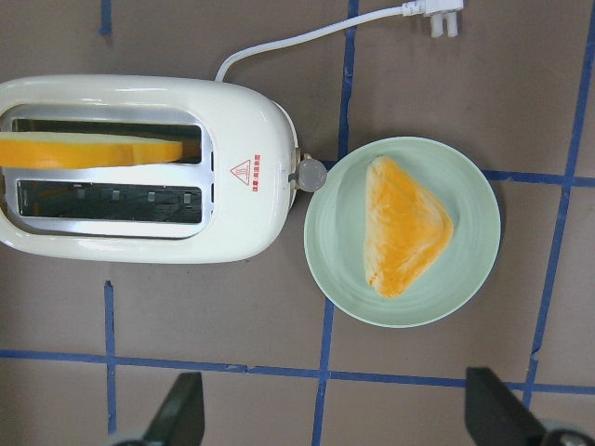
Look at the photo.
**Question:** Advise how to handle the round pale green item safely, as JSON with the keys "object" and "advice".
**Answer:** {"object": "pale green plate", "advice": "Grip it by the rim and keep it level so the food on it does not slide off."}

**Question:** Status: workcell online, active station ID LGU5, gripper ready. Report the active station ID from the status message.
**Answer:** Station LGU5

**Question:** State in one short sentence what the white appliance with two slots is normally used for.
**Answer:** It is used to toast slices of bread.

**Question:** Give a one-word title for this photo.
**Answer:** Breakfast

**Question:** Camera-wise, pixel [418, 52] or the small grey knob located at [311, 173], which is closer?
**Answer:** the small grey knob located at [311, 173]

